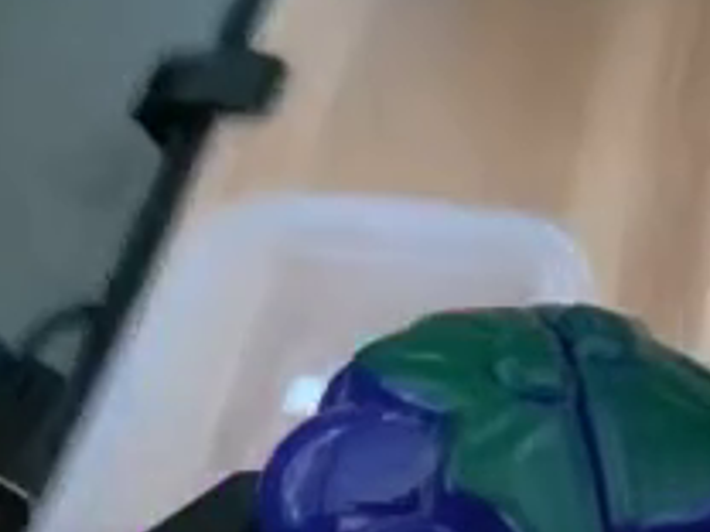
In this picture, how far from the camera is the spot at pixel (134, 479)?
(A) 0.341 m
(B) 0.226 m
(A) 0.341 m
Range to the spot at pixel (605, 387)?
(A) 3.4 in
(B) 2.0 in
(A) 3.4 in
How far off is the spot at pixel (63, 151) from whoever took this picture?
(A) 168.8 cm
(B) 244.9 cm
(A) 168.8 cm
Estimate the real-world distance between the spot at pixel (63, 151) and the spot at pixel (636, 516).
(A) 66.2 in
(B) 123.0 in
(A) 66.2 in
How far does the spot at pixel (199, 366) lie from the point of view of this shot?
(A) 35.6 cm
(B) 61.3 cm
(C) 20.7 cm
(A) 35.6 cm
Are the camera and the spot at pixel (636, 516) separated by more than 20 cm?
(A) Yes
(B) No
(B) No
